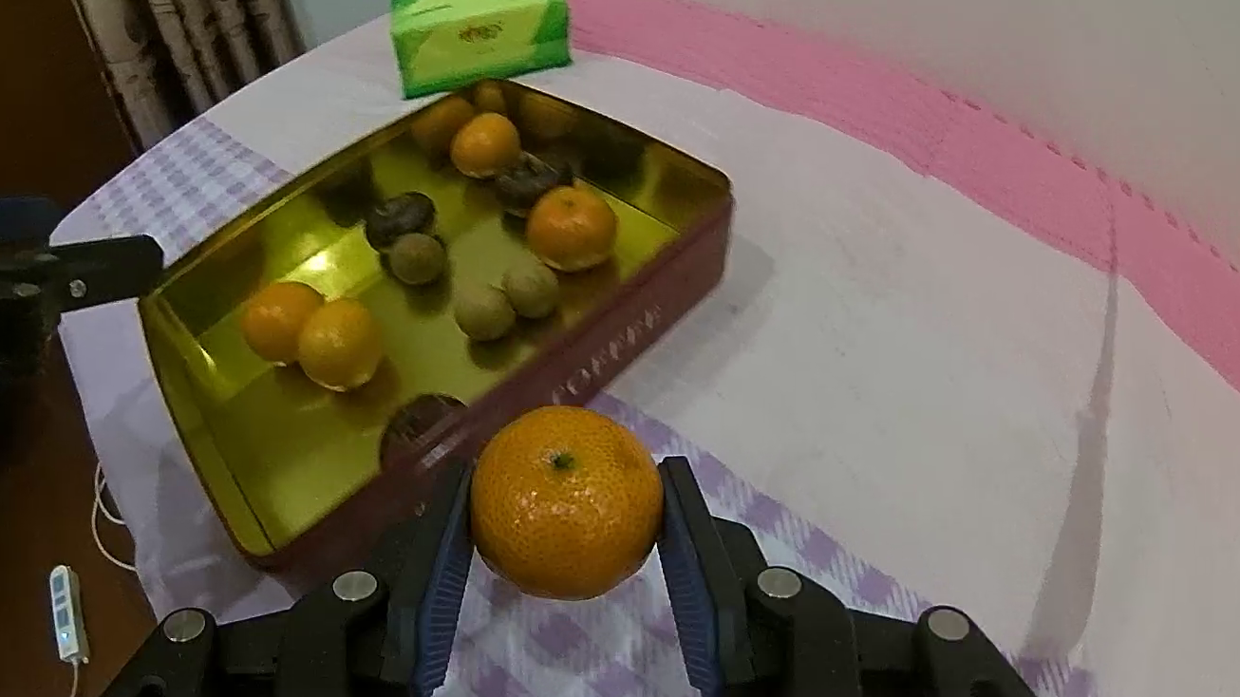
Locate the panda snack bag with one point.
No panda snack bag in view
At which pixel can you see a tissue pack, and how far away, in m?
column 483, row 46, 0.398 m
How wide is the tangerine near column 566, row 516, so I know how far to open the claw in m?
About 0.036 m
